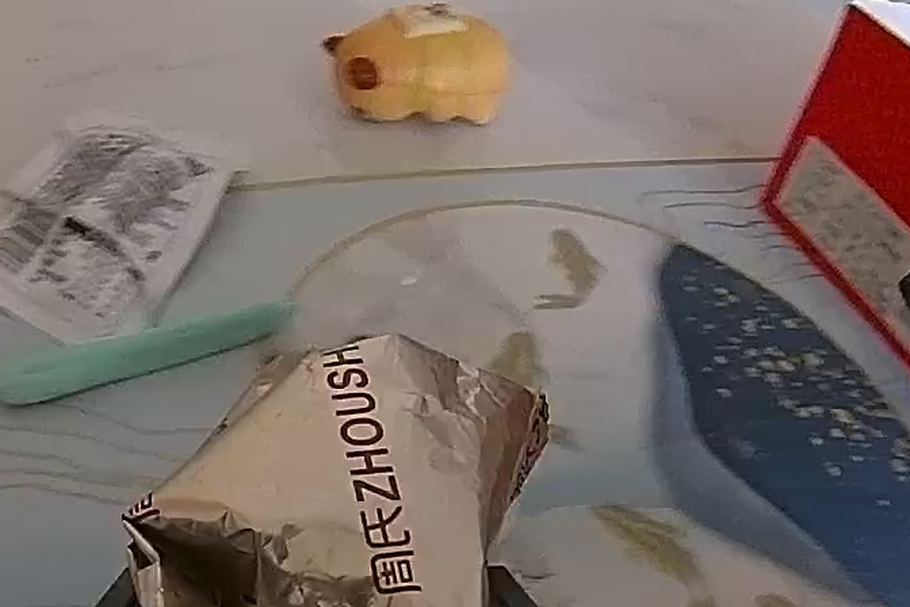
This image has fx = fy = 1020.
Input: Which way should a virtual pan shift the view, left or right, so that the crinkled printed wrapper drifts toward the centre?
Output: left
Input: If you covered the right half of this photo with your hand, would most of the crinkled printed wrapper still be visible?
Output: yes
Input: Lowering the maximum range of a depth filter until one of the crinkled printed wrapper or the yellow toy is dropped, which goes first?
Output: the yellow toy
